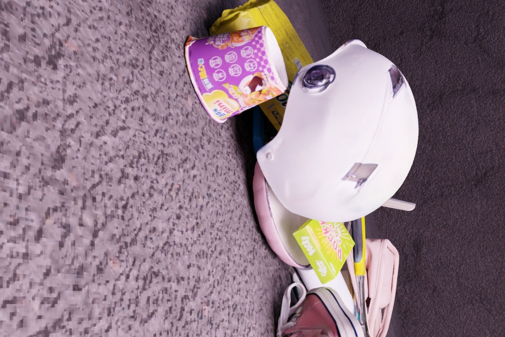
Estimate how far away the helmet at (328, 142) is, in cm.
62.6
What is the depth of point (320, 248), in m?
0.691
